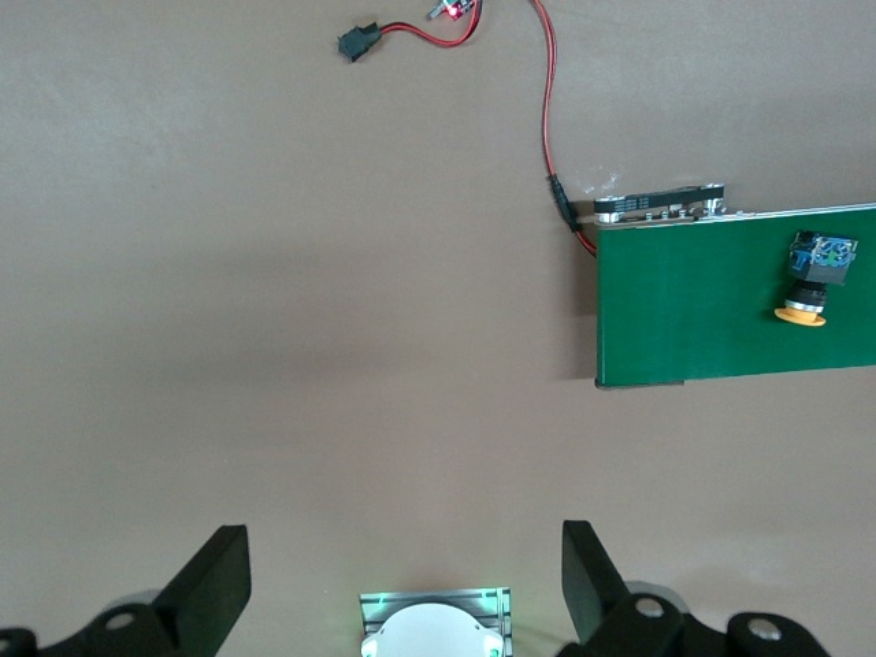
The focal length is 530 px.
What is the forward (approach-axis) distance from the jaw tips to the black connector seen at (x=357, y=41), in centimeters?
32.1
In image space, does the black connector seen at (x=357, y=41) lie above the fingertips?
yes
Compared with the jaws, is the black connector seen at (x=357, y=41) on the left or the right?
left
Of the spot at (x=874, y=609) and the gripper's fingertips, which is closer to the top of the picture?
the gripper's fingertips
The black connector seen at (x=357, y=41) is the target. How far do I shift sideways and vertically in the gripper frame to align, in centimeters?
left 6.4, then up 29.0
